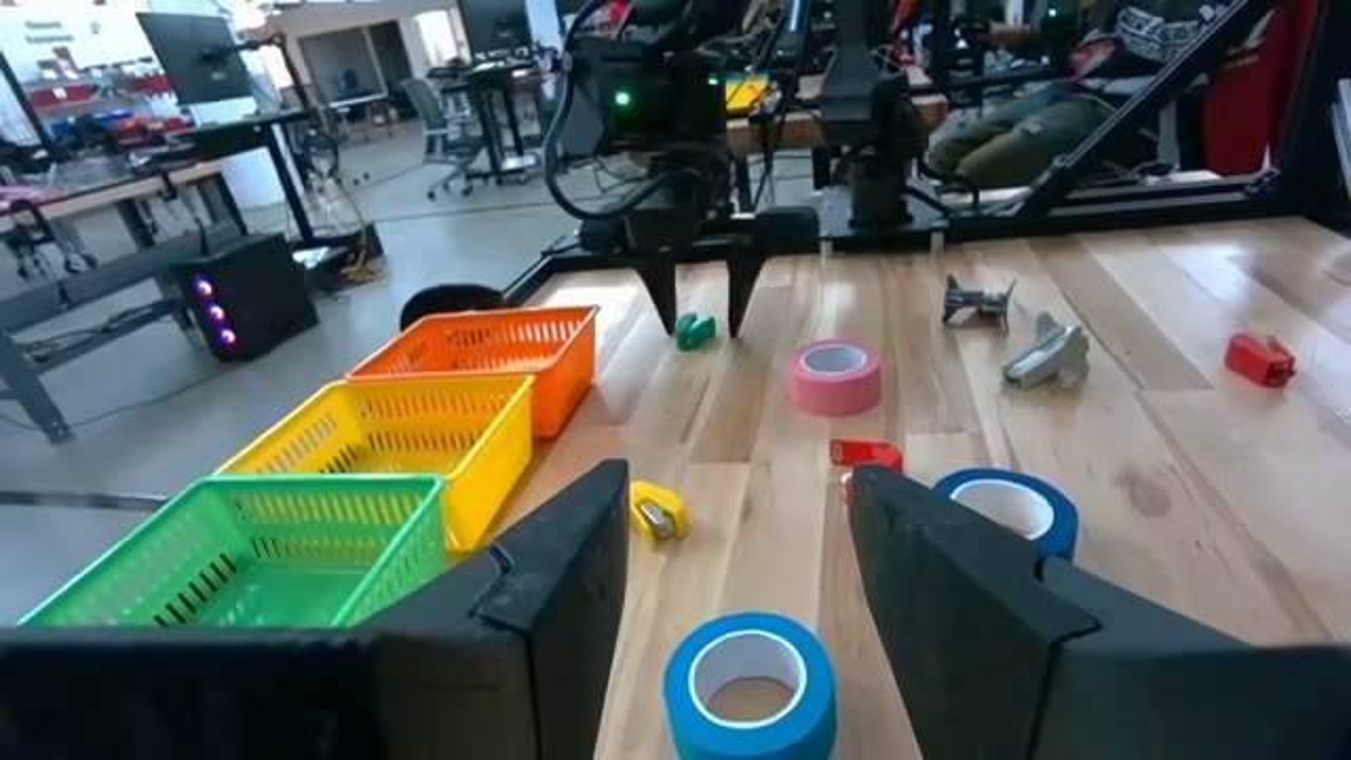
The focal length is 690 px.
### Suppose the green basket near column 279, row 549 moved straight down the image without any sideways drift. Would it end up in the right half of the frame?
no

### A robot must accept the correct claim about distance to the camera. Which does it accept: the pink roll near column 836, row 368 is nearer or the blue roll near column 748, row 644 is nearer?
the blue roll is nearer

